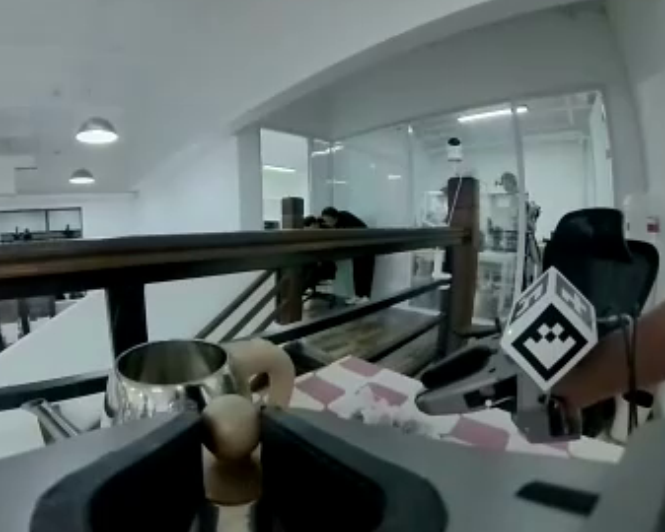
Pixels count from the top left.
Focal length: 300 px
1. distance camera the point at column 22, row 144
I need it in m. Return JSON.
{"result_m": 3.063}
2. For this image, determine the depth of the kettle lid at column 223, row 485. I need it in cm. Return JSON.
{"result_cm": 9.3}
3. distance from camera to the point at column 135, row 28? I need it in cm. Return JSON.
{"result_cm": 219.5}
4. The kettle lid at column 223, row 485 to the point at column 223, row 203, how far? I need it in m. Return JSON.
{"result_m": 3.531}
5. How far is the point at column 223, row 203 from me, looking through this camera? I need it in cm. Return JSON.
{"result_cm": 330.3}
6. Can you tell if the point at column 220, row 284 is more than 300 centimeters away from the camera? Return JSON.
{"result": false}
